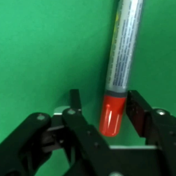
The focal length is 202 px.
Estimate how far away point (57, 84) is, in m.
0.172
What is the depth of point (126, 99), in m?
0.167
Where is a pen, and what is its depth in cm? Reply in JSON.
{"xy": [125, 45], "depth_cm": 15.0}
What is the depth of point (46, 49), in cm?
16.4
